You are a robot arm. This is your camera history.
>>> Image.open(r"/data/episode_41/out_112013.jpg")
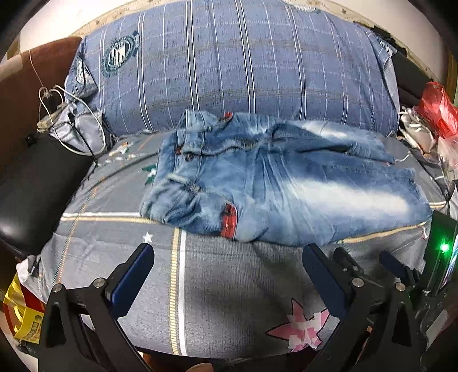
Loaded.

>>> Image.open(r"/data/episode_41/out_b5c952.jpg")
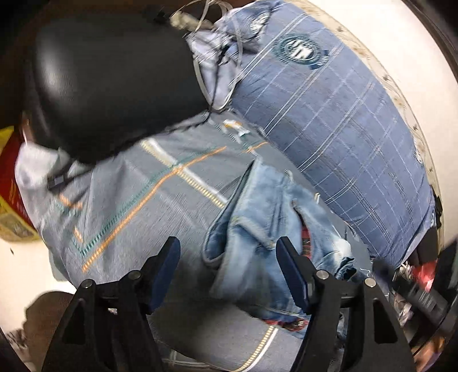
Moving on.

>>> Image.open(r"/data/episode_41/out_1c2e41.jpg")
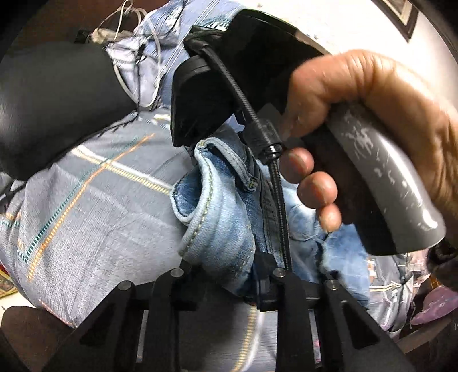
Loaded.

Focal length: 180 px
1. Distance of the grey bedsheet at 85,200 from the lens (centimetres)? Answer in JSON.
{"value_cm": 14.3}
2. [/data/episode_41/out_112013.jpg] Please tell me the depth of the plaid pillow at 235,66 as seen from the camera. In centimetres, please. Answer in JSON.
{"value_cm": 38.0}
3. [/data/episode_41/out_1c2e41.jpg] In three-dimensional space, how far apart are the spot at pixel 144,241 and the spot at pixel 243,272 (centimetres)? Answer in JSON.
{"value_cm": 10.4}
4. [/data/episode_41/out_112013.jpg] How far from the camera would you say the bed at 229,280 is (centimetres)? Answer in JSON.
{"value_cm": 18.4}
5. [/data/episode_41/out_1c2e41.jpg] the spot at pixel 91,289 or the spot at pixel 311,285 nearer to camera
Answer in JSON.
{"value": "spot at pixel 311,285"}
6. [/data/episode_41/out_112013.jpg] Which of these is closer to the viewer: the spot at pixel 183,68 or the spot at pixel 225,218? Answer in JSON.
{"value": "spot at pixel 225,218"}
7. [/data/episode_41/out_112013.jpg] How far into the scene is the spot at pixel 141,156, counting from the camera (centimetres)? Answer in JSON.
{"value_cm": 36.0}
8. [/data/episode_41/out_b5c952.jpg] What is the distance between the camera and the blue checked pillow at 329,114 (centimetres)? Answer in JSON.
{"value_cm": 40.2}
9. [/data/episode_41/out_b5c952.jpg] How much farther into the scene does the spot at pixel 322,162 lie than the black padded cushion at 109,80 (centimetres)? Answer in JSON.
{"value_cm": 31.1}
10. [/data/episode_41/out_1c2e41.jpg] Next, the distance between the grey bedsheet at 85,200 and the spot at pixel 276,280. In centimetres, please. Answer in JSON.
{"value_cm": 19.2}
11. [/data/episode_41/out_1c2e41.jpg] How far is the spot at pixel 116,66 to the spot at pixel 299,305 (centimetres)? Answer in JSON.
{"value_cm": 45.2}
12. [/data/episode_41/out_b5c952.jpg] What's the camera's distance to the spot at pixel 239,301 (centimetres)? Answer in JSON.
{"value_cm": 12.8}
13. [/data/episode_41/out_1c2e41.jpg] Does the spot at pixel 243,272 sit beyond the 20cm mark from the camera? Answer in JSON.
{"value": false}
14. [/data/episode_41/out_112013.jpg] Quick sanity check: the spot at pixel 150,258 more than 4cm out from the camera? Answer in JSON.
{"value": true}
